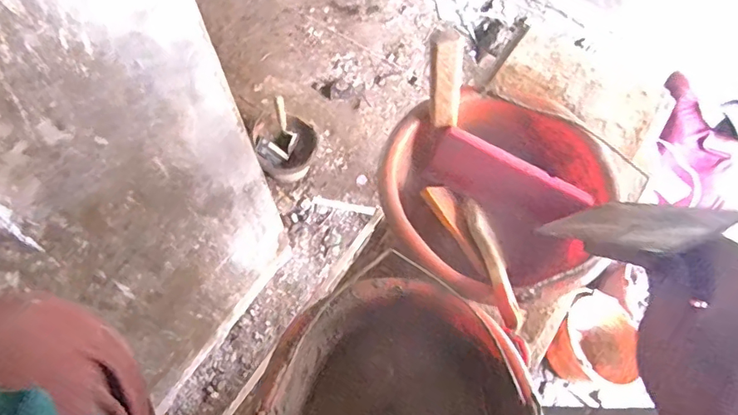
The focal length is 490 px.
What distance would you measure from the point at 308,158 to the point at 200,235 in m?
0.76

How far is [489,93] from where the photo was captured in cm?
55.9

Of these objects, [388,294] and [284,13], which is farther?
[284,13]

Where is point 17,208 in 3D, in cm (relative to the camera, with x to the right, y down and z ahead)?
(-43.3, 0.2, 60.1)

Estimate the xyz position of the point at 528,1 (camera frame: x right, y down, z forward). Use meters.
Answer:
(0.631, -0.815, 1.929)

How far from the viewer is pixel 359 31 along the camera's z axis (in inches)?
79.06

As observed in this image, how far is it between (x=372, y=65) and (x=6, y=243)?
158.2cm

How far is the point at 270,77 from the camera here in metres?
1.95

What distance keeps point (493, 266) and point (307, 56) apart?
5.411ft

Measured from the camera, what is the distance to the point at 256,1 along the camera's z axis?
203.6 cm

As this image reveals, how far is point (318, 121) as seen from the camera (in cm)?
187.7

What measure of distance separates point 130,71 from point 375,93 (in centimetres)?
140.8

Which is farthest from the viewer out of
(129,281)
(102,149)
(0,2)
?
(129,281)

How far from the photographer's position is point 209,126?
84.1 cm

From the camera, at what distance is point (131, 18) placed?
578 mm

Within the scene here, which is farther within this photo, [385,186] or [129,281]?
[129,281]

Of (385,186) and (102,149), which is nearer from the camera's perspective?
(385,186)

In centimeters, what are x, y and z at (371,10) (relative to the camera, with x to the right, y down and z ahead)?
(1.2, -82.4, 204.1)

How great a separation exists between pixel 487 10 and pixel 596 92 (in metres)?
1.53

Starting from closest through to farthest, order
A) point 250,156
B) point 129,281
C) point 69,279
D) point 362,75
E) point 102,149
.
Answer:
point 102,149
point 69,279
point 129,281
point 250,156
point 362,75

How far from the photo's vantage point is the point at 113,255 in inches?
32.44

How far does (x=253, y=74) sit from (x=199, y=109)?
121.9 centimetres

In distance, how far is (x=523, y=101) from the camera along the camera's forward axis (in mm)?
559
